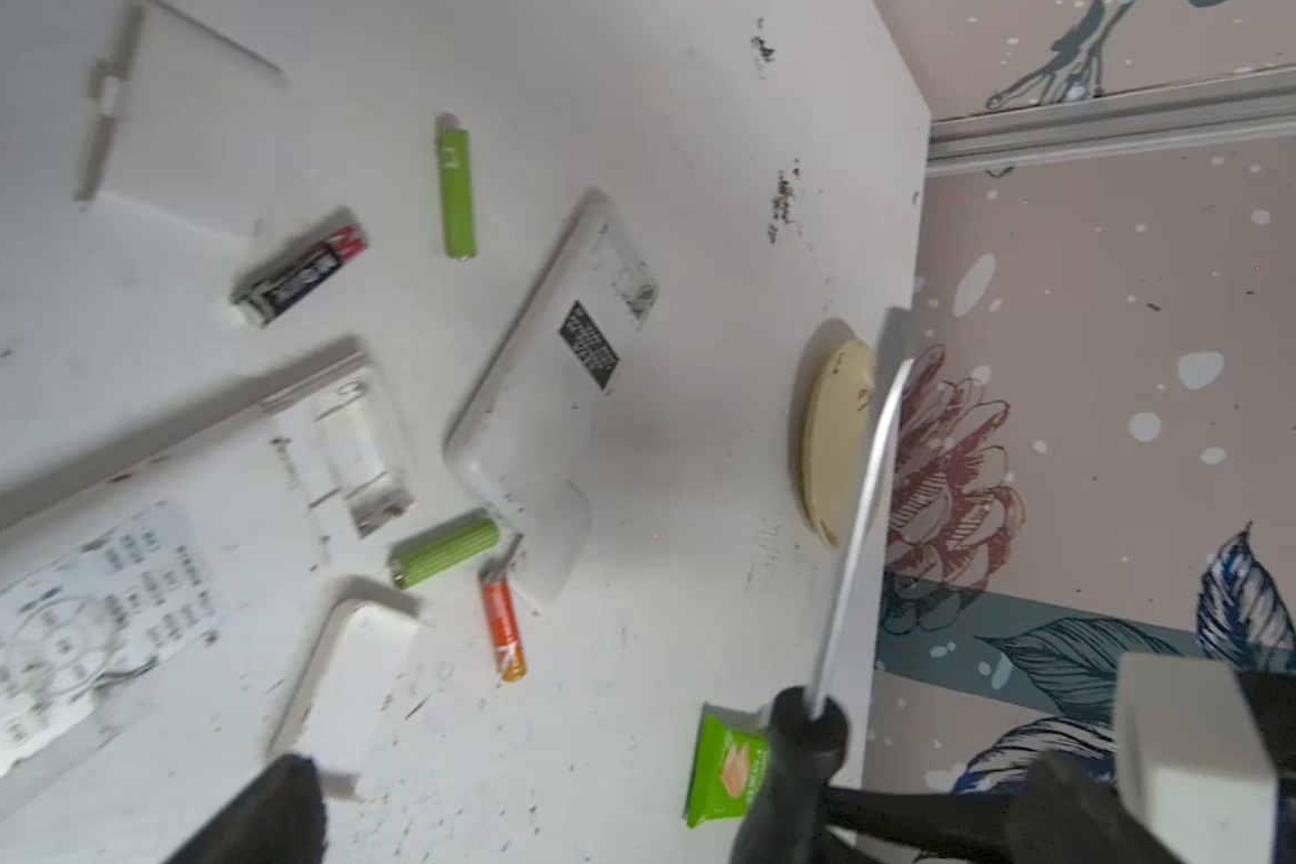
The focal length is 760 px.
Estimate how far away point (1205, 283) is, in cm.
64.8
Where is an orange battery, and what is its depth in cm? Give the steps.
Location: (494, 578)
Edge pixels: (490, 567), (515, 681)
Apparent size = √((515 − 490)² + (681 − 567)²) = 117 px
Actual size ≈ 4.5 cm
Distance = focal length × actual size ÷ apparent size = 760 × 4.5 ÷ 117 = 29.2 cm
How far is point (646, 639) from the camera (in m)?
0.39
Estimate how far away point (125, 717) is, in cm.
18.4
